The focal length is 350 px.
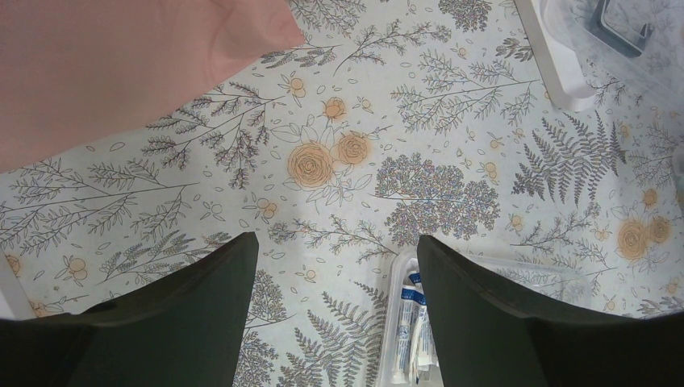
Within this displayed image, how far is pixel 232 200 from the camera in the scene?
28.3 centimetres

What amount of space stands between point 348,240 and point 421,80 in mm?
167

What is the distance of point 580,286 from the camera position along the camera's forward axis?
1.185 feet

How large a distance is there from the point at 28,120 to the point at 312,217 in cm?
19.0

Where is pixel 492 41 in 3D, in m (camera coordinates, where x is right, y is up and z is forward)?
(0.151, 0.159, 0.350)

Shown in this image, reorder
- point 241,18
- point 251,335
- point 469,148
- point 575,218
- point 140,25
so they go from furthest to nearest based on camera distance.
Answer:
point 575,218
point 469,148
point 251,335
point 241,18
point 140,25

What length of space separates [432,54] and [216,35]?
198mm

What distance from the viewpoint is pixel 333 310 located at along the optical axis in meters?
0.298

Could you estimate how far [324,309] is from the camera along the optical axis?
11.65 inches

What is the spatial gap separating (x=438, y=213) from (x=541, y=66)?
19.4 centimetres

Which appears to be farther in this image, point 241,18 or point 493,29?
point 493,29

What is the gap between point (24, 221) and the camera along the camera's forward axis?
0.247 metres

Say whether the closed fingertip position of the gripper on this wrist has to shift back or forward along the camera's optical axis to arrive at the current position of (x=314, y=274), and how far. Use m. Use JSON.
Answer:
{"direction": "forward", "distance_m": 0.146}

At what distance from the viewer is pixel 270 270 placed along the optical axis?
0.941 feet

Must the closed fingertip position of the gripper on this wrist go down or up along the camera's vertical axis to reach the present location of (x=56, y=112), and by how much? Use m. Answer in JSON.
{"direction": "up", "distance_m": 0.061}

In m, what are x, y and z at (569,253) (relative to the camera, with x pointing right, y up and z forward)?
(0.236, -0.059, 0.360)

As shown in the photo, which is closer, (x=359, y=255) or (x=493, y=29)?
(x=359, y=255)

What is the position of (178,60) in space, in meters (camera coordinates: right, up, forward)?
(-0.115, 0.095, 0.239)

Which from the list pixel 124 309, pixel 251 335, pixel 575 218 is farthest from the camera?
pixel 575 218

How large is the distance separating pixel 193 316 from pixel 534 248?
1.153ft

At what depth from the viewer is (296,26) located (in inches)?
10.38

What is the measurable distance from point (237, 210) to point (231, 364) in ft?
0.586

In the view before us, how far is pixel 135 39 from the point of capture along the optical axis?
0.183 meters

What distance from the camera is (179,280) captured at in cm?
9.3

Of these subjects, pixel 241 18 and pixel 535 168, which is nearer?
pixel 241 18

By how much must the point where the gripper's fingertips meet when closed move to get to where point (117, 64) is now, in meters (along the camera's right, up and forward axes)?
(-0.117, 0.088, 0.031)

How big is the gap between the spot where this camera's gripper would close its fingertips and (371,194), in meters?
0.166
